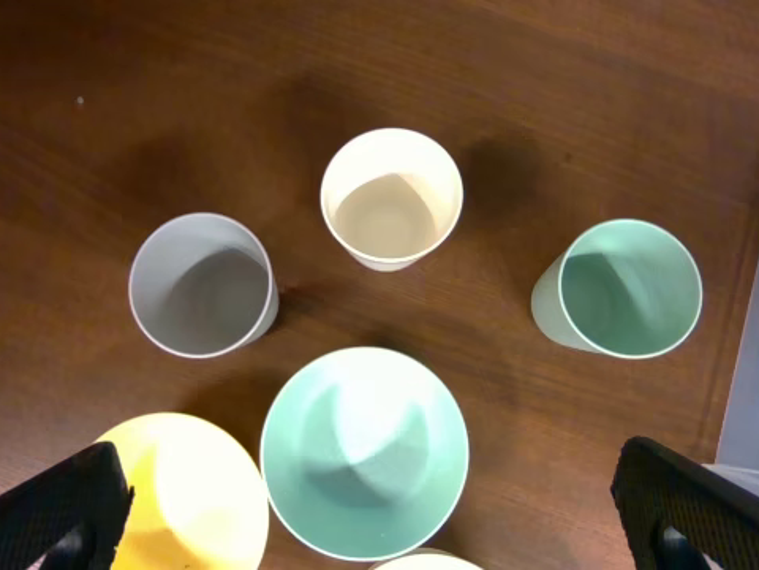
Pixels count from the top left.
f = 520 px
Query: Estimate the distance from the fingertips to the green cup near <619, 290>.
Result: 30.1 cm
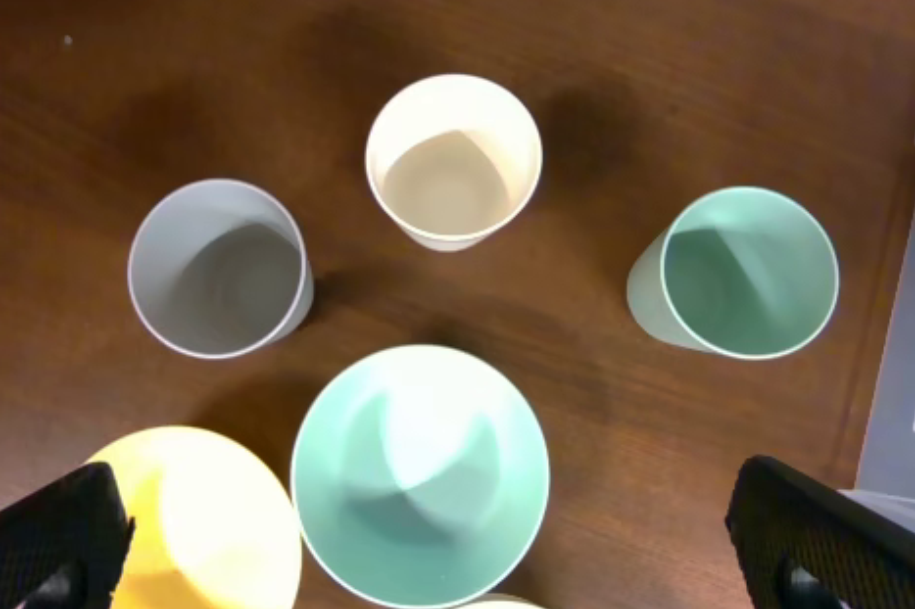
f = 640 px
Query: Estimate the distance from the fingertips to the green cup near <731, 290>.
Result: 30.1 cm
